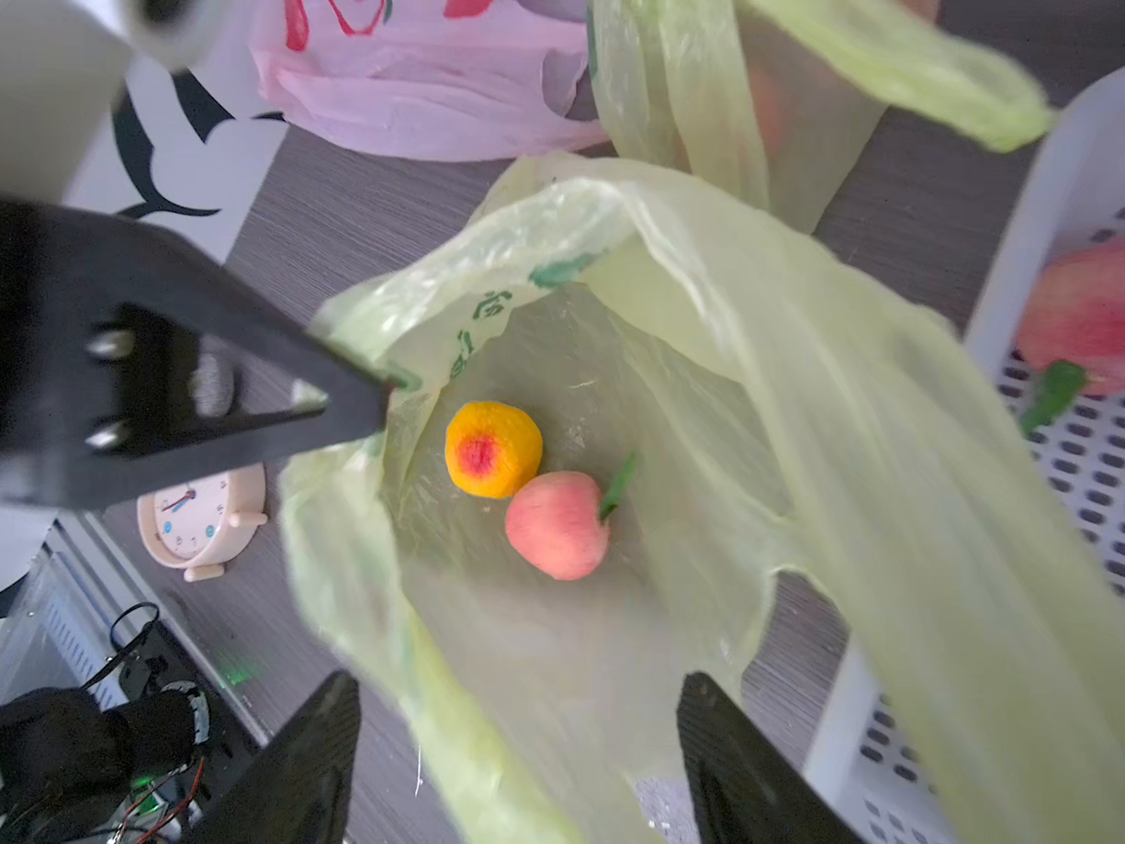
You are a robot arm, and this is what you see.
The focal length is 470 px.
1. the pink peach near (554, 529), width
0.058 meters
